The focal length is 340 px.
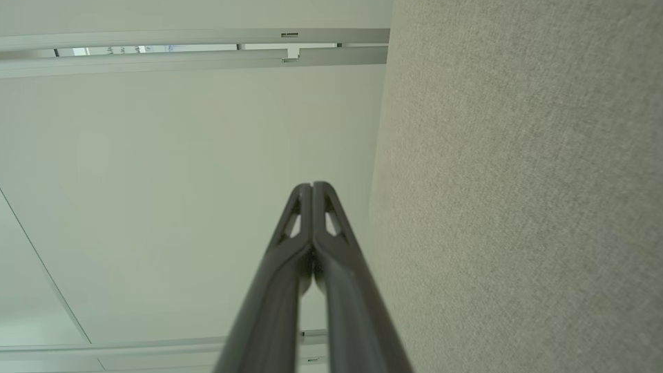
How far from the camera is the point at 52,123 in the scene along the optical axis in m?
0.71

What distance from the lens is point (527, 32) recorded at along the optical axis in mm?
179

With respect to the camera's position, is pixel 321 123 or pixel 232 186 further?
pixel 232 186

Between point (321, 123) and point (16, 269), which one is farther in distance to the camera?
point (16, 269)

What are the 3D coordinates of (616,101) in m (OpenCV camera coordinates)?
(0.114, -0.034, 0.141)

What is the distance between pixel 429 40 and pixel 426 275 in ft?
0.69

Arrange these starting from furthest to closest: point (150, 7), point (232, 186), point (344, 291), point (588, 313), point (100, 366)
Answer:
point (100, 366) → point (232, 186) → point (150, 7) → point (588, 313) → point (344, 291)

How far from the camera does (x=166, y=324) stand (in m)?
1.16

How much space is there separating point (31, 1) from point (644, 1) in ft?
2.91

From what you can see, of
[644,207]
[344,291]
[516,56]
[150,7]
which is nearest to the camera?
[344,291]

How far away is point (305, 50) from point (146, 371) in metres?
1.33

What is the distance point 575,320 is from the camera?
0.568 feet

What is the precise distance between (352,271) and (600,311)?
148mm

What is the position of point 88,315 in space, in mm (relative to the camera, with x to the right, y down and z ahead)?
(-819, 439, 1092)

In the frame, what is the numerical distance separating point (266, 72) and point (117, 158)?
16.92 inches

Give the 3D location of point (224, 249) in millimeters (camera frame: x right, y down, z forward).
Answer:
(-318, 188, 999)

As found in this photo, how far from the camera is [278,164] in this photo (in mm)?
858

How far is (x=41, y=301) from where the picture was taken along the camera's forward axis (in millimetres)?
1023

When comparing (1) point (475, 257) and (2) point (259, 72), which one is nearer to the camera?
(1) point (475, 257)

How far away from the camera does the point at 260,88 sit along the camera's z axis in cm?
74.3

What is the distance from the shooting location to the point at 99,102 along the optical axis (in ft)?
2.31

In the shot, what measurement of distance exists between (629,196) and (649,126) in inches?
1.11

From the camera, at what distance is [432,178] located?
29.8 centimetres
